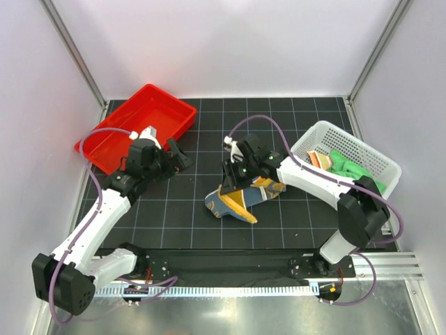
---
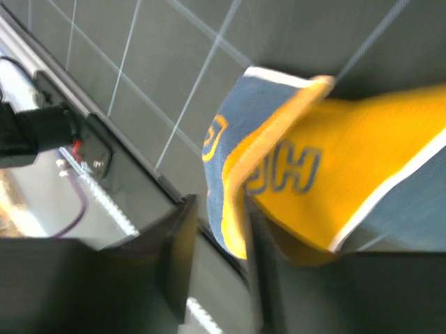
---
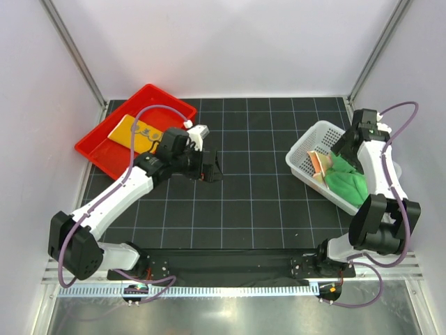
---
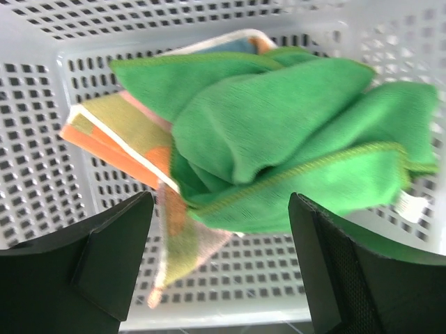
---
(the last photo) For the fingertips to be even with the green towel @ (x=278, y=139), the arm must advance 47 mm.
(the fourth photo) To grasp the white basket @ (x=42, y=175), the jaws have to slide left.
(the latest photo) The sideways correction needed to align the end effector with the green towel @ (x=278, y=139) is 39 mm to the right.
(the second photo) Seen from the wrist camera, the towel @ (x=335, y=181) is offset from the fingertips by 87 mm to the right.
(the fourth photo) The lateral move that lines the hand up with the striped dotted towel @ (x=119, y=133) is 89 mm to the left.
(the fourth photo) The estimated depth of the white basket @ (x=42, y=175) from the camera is 238 mm.
